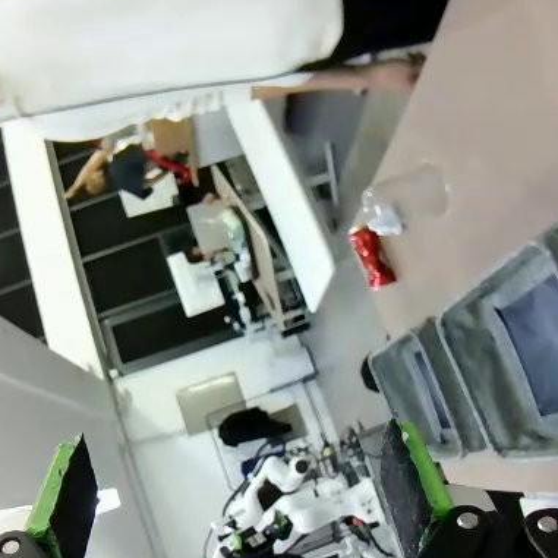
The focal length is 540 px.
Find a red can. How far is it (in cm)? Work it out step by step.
Pixel: (377, 277)
Opposite edges: (358, 227), (384, 284)
Span in the image = sqrt((384 - 358)**2 + (284 - 227)**2) = 63 px
Actual span ~ 12.0 cm
Depth = focal length * actual span / span in the image = 540 * 12.0 / 63 = 102.9 cm
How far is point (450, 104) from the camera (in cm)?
61.2
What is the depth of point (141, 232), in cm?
560.6
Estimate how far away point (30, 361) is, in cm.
380.9
